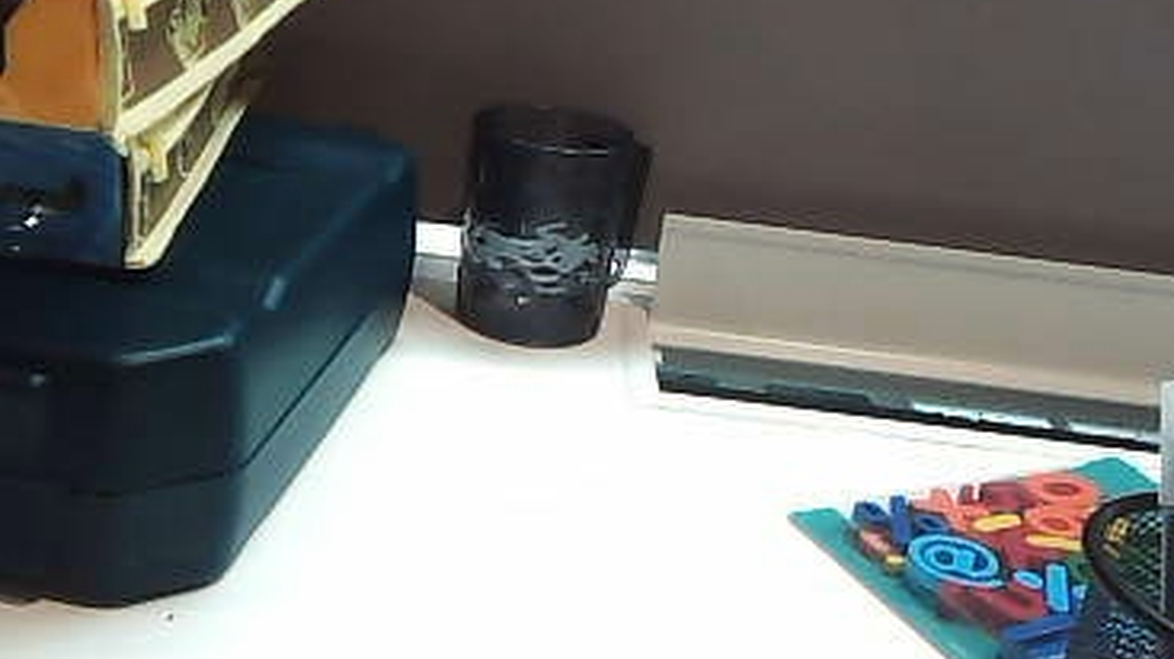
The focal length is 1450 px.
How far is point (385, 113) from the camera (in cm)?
72.8
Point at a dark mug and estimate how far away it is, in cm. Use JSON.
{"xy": [558, 174], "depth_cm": 65.9}
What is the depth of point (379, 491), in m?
0.544
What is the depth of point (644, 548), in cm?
53.0
